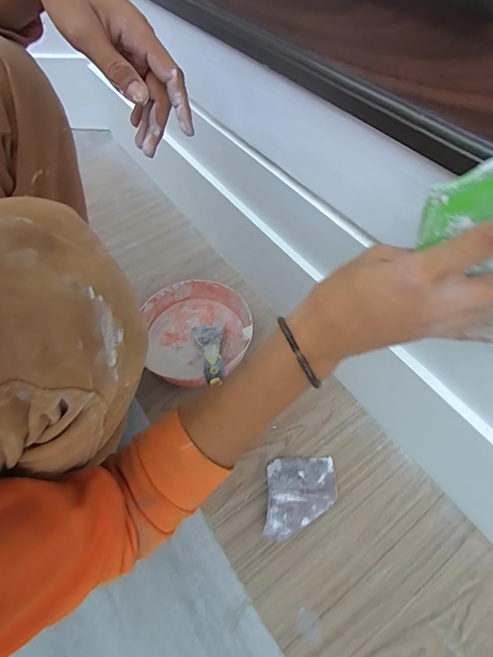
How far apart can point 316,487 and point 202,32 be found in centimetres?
61.3

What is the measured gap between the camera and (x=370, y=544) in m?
0.49

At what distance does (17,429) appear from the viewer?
19.3 cm

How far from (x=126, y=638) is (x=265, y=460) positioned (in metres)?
0.28

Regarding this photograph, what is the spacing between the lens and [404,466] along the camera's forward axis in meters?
0.53

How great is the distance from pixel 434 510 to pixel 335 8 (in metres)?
0.60

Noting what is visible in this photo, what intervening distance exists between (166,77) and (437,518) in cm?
62.2

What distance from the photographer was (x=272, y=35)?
13.69 inches

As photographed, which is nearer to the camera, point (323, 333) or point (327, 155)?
point (323, 333)

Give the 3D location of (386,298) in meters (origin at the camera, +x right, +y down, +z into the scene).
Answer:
(0.090, -0.019, 0.229)

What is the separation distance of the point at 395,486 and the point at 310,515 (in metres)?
0.14

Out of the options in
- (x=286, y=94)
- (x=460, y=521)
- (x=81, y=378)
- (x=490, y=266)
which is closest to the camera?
(x=81, y=378)

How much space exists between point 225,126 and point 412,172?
12.45 inches

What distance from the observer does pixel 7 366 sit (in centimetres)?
17.2

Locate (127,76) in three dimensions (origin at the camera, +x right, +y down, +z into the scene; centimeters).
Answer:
(-9.8, -20.7, 29.1)

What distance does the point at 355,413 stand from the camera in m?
0.59

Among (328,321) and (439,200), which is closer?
(439,200)

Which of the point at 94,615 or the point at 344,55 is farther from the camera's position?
the point at 94,615

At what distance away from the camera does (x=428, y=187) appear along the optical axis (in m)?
0.29

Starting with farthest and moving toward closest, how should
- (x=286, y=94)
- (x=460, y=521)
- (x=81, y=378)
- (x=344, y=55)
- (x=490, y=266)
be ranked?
(x=460, y=521) → (x=286, y=94) → (x=344, y=55) → (x=490, y=266) → (x=81, y=378)

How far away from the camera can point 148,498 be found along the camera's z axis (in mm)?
281

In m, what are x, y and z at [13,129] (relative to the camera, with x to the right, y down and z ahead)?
(-0.209, -0.178, 0.317)

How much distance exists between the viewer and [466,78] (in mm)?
236
